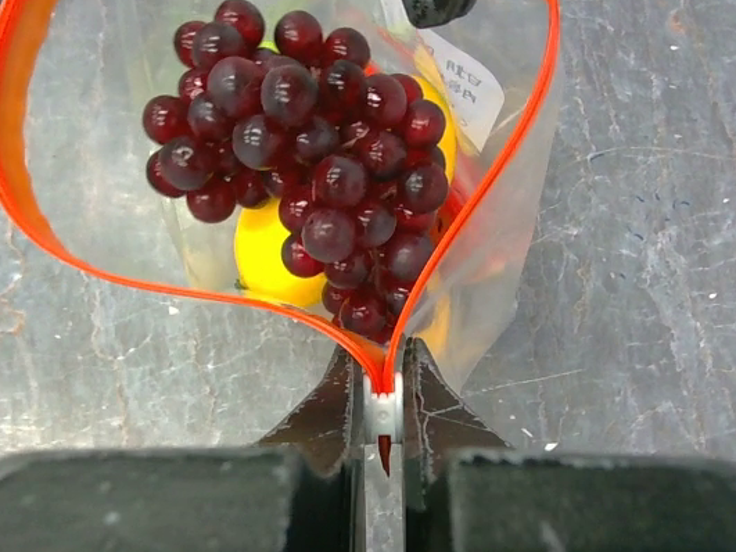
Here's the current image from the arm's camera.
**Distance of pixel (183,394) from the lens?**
Maybe 32.2 centimetres.

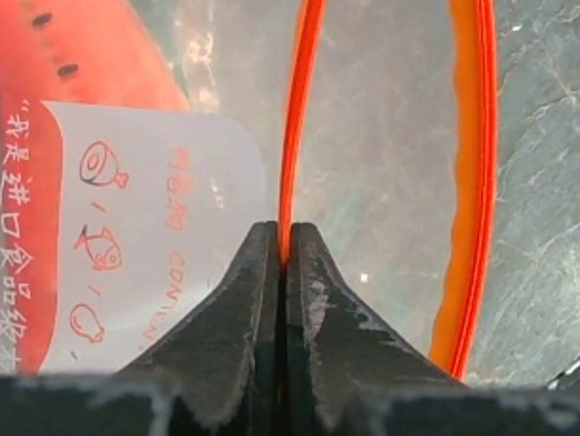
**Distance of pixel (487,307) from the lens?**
Maybe 40.1 centimetres.

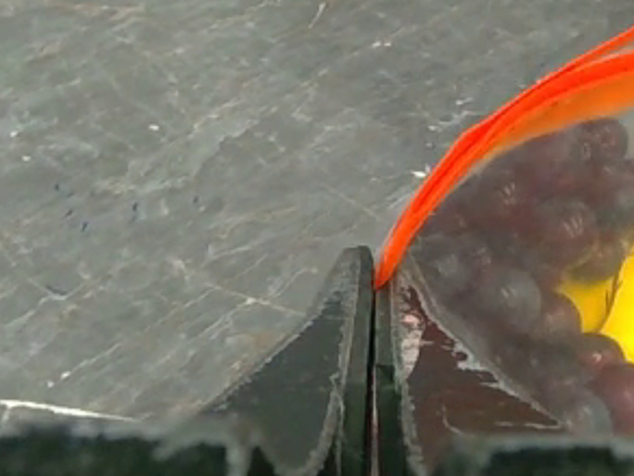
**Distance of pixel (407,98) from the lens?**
Maybe 52.5 centimetres.

